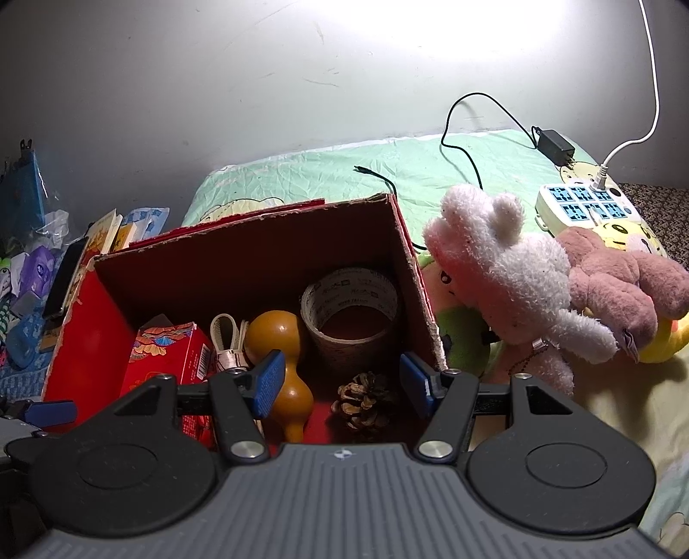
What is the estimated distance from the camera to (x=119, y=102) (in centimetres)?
44.8

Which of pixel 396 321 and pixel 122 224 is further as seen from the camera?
pixel 122 224

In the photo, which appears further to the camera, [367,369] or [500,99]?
[500,99]

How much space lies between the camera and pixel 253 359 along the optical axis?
265mm

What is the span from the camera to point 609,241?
0.248m

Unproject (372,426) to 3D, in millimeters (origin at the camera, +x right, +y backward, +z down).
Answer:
(21, -223, 112)

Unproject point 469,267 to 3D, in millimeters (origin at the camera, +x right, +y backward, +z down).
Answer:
(86, -211, -8)

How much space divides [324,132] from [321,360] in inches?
17.54

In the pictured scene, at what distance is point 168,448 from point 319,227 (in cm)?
22.0

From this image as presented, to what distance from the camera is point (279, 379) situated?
4.57 inches

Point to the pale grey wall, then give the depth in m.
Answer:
(387, 34), 0.423 m

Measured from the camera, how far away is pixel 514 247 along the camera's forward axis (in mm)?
191

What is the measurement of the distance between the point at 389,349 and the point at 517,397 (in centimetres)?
19.1

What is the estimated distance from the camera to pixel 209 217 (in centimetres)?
48.6

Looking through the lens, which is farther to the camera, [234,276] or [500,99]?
[500,99]

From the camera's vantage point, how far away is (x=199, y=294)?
0.301 metres

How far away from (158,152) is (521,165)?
2.299 feet

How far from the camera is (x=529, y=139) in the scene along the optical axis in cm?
52.2
